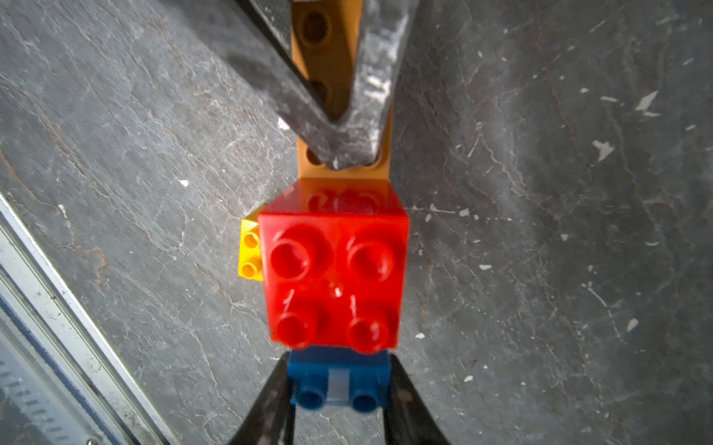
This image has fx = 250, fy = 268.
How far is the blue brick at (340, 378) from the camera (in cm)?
8.1
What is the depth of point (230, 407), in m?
0.211
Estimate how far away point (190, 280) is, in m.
0.175
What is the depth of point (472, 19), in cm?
11.7
